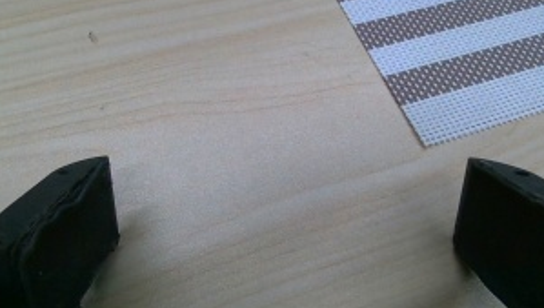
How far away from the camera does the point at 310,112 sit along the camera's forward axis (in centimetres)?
11.8

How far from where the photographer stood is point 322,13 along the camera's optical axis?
137 millimetres

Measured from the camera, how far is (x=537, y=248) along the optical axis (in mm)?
66

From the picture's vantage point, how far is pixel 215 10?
0.137 metres

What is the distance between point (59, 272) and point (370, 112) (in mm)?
91

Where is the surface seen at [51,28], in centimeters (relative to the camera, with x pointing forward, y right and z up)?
(13.0, -7.5, 4.3)

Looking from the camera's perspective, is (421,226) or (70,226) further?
(421,226)

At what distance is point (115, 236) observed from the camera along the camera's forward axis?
0.314 ft

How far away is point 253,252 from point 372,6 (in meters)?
0.095

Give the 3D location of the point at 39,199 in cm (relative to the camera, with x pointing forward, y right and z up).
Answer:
(6.7, -4.1, -0.8)

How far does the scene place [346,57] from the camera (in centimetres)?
12.9

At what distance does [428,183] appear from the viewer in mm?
109

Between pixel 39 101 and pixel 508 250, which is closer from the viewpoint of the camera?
pixel 508 250

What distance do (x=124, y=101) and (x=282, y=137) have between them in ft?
0.161

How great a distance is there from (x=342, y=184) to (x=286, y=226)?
0.020m

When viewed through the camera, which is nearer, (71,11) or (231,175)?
(231,175)

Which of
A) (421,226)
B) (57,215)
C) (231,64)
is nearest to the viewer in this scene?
(57,215)

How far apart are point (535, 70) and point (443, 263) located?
0.074 metres

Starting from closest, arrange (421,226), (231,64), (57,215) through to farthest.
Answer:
(57,215) → (421,226) → (231,64)

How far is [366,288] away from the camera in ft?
0.313

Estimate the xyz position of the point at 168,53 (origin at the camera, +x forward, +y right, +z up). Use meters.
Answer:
(0.127, -0.034, 0.032)

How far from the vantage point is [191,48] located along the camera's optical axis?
0.421 feet
